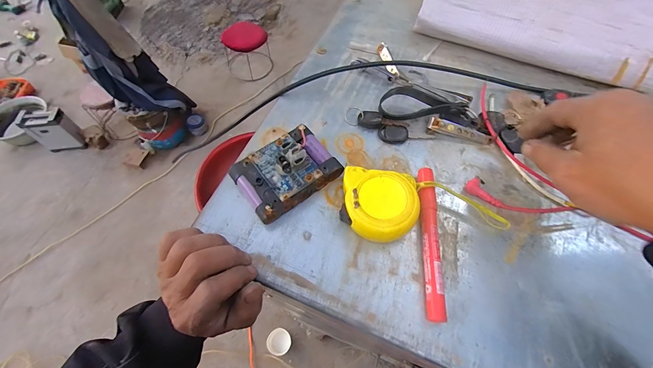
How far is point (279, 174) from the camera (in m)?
0.273
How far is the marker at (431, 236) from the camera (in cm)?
26.8
